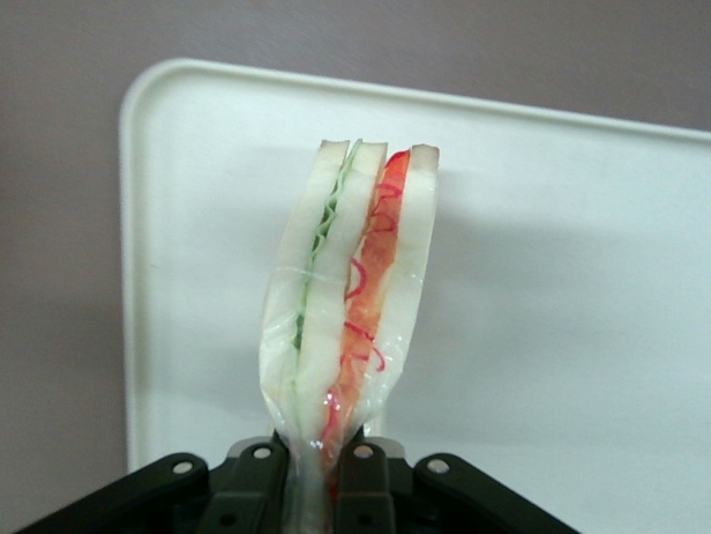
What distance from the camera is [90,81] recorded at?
218mm

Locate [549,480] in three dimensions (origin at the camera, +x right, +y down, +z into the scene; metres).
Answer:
(0.119, 0.131, 0.269)

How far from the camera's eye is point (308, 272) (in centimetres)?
13.9

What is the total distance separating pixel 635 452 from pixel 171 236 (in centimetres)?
29.3

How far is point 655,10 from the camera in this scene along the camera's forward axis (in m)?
0.20

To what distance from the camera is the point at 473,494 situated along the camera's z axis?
98mm

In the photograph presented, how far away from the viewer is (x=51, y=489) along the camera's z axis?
284mm

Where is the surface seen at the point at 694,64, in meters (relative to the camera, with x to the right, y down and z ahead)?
(0.157, -0.094, 0.206)

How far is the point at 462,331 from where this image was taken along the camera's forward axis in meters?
0.24

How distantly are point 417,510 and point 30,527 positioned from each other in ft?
0.27

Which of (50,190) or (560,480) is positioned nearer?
(50,190)

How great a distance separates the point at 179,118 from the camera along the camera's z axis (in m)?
0.22

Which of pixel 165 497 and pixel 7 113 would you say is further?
pixel 7 113

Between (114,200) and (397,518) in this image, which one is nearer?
(397,518)

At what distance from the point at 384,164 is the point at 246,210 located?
95 millimetres

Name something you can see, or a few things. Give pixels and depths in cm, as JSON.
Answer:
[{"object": "sandwich", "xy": [351, 303], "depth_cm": 13.4}, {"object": "tray", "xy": [563, 281], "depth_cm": 23.5}]

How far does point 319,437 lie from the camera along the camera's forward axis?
120mm

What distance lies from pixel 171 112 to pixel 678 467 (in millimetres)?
346
